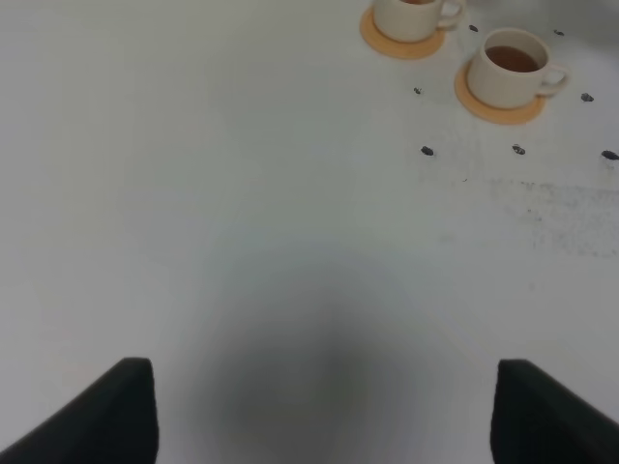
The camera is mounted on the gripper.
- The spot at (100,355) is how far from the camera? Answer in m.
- around 0.32 m
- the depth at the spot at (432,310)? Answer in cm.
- around 35 cm
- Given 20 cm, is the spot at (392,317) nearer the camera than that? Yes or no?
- no
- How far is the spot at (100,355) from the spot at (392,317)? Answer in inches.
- around 6 in
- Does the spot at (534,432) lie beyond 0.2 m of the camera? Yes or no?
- no
